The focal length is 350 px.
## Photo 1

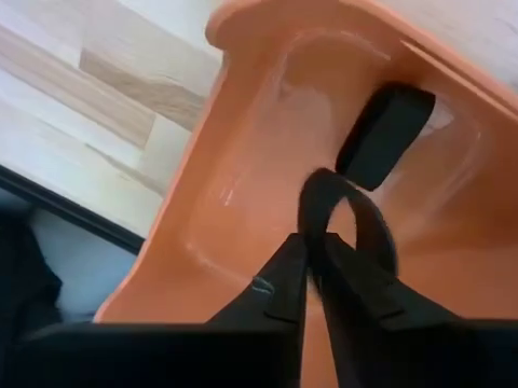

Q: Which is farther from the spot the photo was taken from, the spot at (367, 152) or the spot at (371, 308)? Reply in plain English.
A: The spot at (367, 152), it's more distant.
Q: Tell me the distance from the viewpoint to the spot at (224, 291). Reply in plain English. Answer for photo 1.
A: Close to 24.6 cm.
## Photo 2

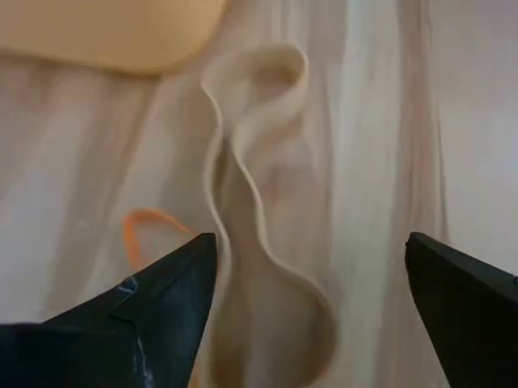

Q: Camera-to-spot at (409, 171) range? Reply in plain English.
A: That's 13.6 cm.
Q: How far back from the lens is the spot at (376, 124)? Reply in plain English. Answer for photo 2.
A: Roughly 14.8 cm.
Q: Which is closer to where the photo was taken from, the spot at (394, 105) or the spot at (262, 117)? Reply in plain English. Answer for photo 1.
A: the spot at (394, 105)
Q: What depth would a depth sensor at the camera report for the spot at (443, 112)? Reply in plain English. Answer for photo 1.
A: The spot at (443, 112) sits about 16.2 cm away.
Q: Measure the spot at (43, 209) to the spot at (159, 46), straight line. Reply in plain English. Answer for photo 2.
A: approx 8.6 cm
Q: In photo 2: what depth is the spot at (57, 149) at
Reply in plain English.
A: Maybe 15.8 cm.
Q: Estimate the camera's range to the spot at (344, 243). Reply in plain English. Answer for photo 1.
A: I'd say 9.5 cm.
